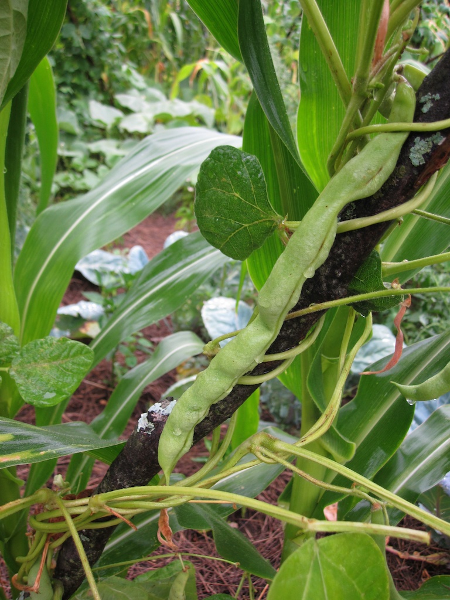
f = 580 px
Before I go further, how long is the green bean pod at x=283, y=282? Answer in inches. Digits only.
6.7

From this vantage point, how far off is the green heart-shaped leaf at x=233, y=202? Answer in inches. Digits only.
9.5

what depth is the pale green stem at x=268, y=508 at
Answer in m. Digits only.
0.207

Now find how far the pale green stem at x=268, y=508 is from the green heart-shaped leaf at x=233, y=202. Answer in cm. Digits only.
12.2

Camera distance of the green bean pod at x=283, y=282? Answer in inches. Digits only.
8.5

